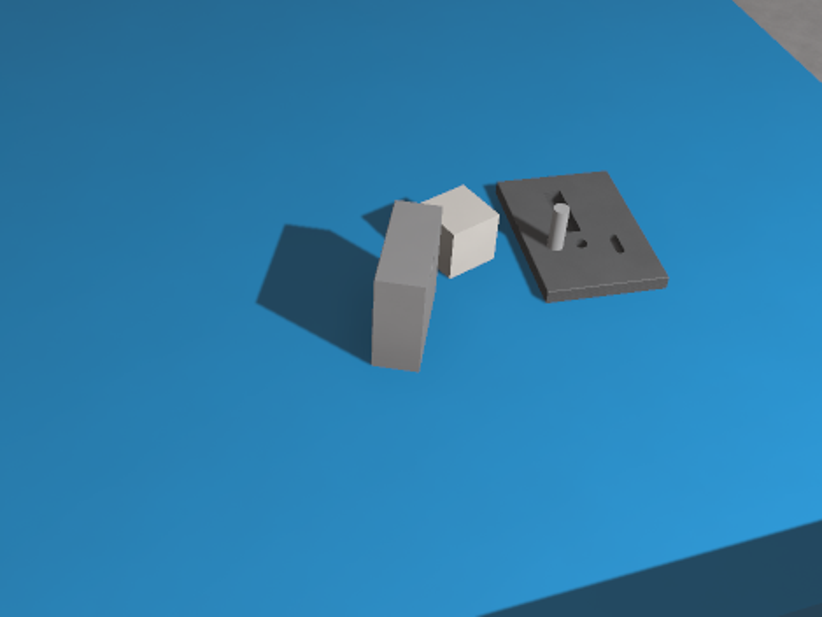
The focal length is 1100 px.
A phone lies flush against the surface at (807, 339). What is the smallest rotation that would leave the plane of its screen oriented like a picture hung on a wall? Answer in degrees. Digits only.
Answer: 90
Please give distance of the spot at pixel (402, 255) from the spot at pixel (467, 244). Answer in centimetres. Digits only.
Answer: 10
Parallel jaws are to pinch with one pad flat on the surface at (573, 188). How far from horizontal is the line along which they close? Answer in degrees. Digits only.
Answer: 90
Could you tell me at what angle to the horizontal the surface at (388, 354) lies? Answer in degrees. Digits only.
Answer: 90
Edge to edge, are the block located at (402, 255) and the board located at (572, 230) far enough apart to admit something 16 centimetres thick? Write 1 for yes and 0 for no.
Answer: 0
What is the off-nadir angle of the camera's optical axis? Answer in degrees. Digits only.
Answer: 46
